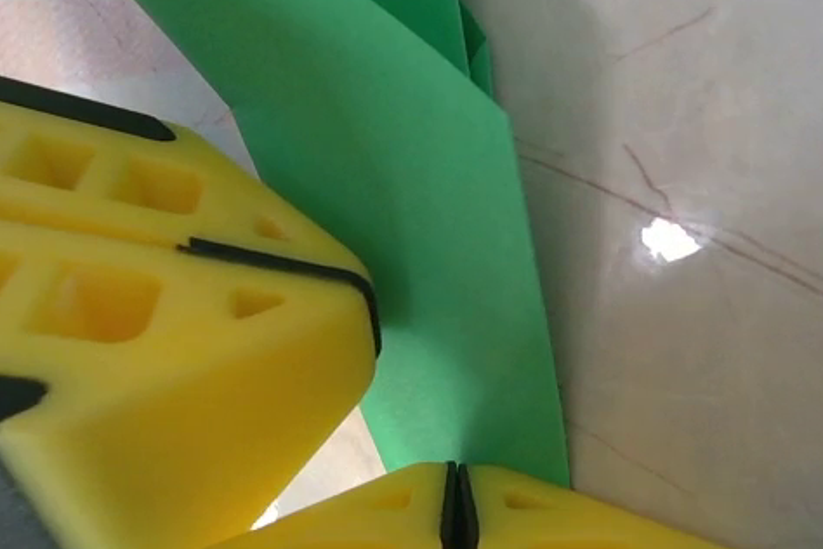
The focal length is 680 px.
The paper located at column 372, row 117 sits 5 cm from the gripper's fingertips.
